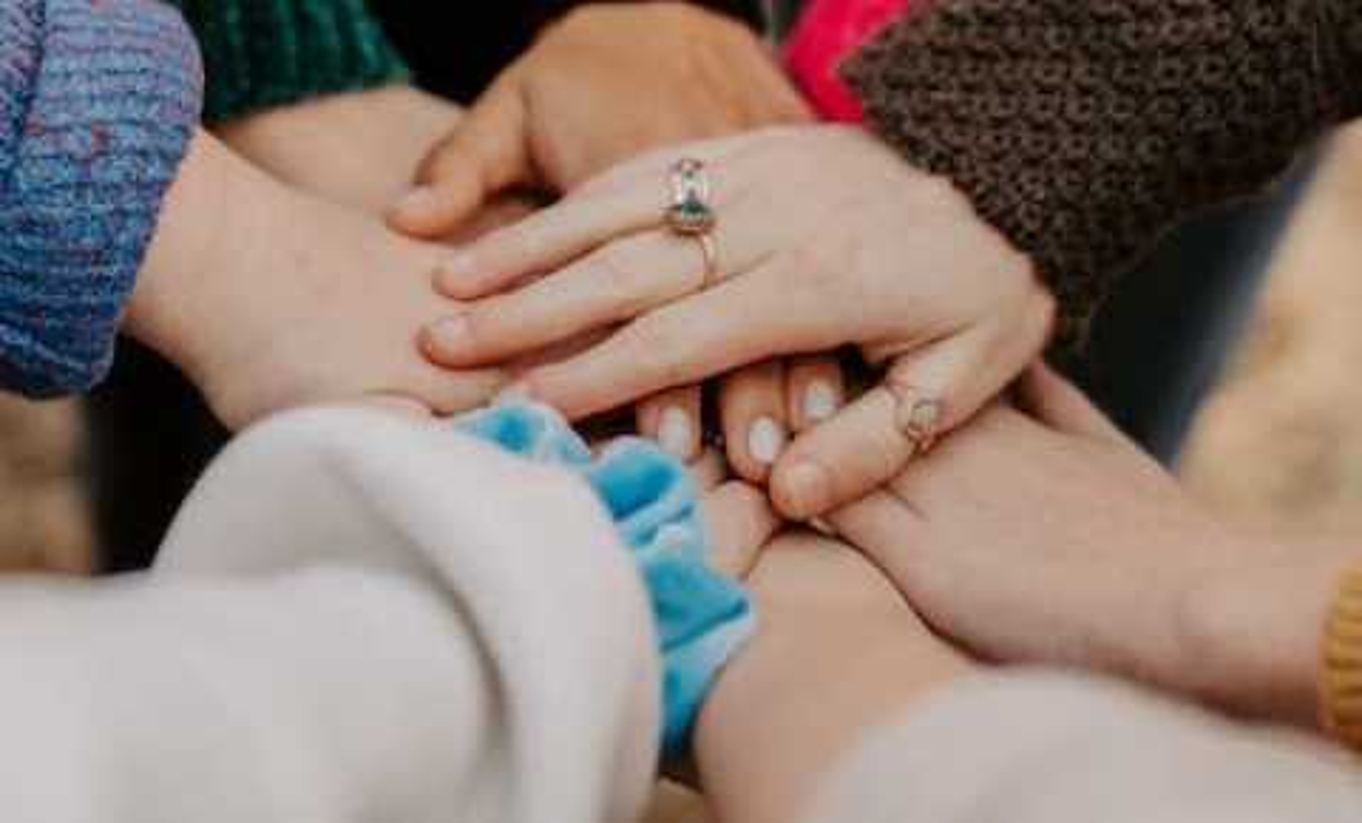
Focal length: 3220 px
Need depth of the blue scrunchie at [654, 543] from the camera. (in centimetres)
About 80.8 cm.
